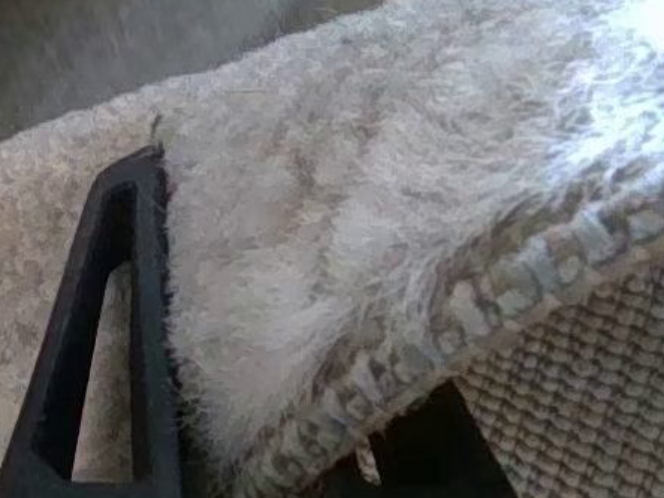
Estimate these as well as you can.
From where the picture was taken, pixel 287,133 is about 11.7 cm away.
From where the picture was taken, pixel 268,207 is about 11.2 cm away.
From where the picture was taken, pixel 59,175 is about 13.6 cm away.
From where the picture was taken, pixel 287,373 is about 9.8 cm away.
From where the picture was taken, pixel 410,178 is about 10.4 cm away.
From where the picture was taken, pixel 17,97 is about 36.7 cm away.
